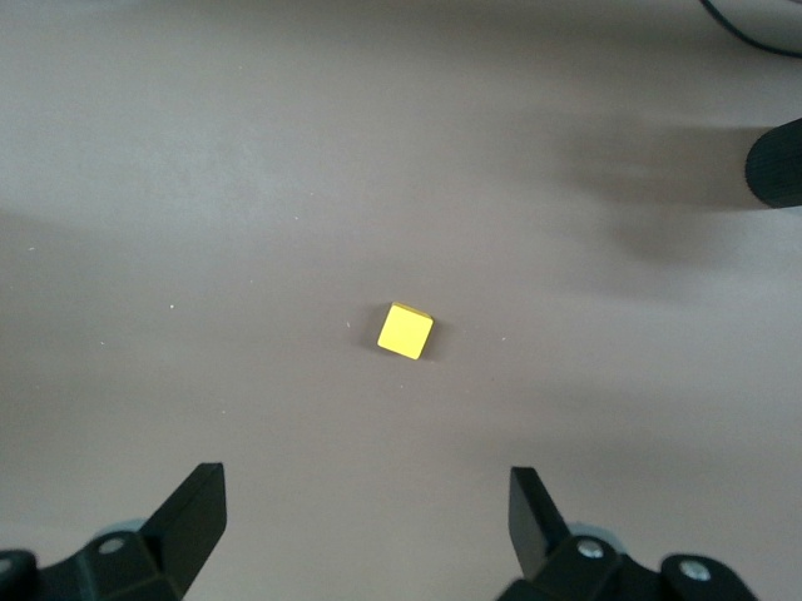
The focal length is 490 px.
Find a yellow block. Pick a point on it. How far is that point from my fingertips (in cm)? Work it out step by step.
Where the fingertips would meet: pixel (372, 478), depth ≈ 16.4 cm
Yellow block: pixel (407, 326), depth ≈ 55.0 cm
Forward = object depth − fingertip depth = 55.0 − 16.4 = 38.6 cm
Right of the fingertips ≈ 1.5 cm
Down from the fingertips ≈ -3.3 cm
Total distance = √(forward² + right² + down²) = √(38.6² + 1.5² + (-3.3)²) = 38.8 cm
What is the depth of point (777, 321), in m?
0.59
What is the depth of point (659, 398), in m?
0.60
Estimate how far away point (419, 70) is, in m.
0.57
